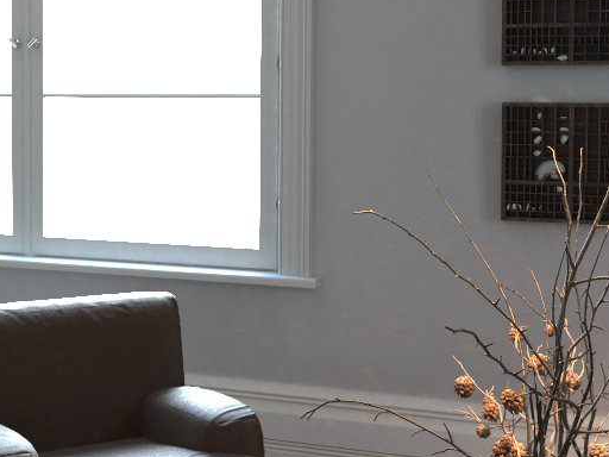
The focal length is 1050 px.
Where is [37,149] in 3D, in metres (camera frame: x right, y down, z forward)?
(-1.12, -0.33, 4.39)

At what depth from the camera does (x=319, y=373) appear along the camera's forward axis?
407 centimetres

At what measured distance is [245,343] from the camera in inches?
163

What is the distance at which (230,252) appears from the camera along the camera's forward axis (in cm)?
417

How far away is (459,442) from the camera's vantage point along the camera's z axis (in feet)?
12.8

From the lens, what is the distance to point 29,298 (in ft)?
14.6

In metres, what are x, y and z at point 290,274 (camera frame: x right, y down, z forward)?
(-0.05, 0.17, 4.04)

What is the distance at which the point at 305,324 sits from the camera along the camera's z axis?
4066 millimetres

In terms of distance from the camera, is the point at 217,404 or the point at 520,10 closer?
the point at 217,404

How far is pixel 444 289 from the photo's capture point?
153 inches

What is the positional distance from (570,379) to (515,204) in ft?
6.82

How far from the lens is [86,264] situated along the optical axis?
4262 millimetres

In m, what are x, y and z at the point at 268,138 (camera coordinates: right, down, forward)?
(-0.14, -0.35, 4.07)

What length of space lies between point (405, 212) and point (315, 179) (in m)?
0.36

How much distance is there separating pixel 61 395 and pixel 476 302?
1509 millimetres

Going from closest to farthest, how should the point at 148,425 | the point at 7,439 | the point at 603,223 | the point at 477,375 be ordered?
the point at 7,439 → the point at 148,425 → the point at 603,223 → the point at 477,375

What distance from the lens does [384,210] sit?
154 inches

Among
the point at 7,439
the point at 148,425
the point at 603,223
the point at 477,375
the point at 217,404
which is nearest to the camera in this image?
the point at 7,439

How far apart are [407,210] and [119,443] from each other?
4.38 ft

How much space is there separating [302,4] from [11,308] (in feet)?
5.10

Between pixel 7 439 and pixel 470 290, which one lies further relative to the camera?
pixel 470 290

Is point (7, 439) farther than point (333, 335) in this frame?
No

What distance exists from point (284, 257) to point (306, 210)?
0.69 ft
